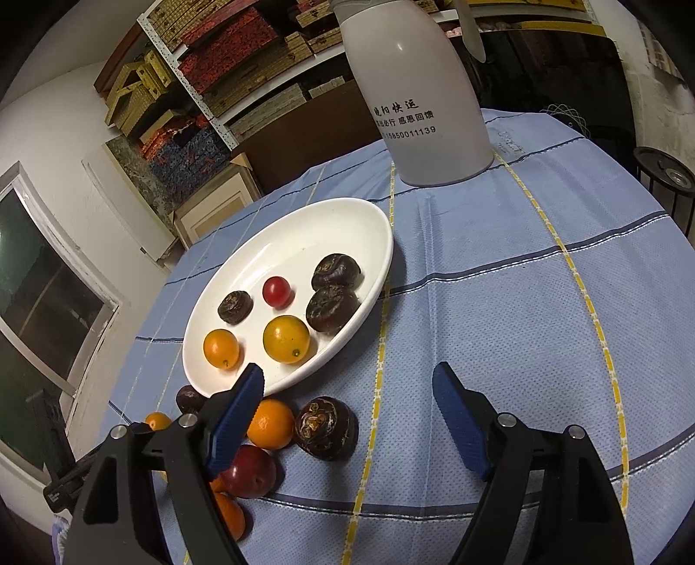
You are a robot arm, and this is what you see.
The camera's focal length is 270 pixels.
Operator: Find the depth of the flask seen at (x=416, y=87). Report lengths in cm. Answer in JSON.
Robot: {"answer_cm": 20.9}
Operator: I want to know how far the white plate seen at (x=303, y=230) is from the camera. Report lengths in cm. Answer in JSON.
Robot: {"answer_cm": 33.6}
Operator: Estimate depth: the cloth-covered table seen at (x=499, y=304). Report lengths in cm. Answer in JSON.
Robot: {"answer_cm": 16.6}
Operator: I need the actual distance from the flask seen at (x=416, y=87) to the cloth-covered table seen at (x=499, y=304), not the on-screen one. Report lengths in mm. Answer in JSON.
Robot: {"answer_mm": 230}
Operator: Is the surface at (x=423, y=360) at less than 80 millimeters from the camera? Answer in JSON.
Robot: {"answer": false}
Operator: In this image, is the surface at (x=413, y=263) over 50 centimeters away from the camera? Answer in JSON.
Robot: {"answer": false}
